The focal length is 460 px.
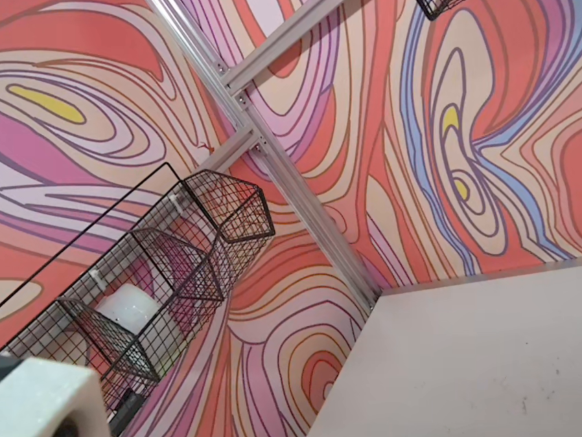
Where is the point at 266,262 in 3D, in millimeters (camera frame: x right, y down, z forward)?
(-46, 71, 797)

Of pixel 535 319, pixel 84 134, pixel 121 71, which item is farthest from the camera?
pixel 121 71

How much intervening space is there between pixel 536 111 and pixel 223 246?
1.516ft

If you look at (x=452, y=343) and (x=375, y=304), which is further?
(x=375, y=304)

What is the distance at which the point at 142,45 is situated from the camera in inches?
28.97

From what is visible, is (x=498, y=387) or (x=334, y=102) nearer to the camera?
(x=498, y=387)

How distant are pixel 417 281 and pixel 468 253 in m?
0.12

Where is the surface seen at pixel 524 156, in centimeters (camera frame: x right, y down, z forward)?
(30.5, -7.7, 62.1)

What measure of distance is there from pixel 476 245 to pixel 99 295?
560 mm

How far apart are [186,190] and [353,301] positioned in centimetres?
39.9

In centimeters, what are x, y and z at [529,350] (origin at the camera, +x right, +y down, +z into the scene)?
(28.2, 14.7, 56.2)

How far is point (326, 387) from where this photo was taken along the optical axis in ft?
2.69

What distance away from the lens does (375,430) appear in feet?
2.02

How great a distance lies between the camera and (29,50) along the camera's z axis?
0.62 m

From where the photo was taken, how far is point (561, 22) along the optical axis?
519 mm

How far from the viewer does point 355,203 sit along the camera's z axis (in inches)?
32.60

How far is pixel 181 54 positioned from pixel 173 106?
0.318 feet

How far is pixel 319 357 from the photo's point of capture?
823mm

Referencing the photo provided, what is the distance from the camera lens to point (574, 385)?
0.49 m

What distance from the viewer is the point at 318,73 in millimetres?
719

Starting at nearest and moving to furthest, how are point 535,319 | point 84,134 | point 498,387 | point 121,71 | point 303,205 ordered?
point 498,387 → point 535,319 → point 84,134 → point 121,71 → point 303,205

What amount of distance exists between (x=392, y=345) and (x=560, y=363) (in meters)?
0.26
